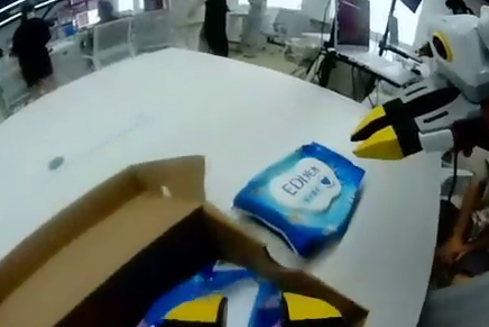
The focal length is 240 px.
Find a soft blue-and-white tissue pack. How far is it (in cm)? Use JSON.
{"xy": [304, 198], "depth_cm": 27.7}
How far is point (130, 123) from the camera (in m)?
0.43
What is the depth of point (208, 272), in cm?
18.9
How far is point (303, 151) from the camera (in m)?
0.35
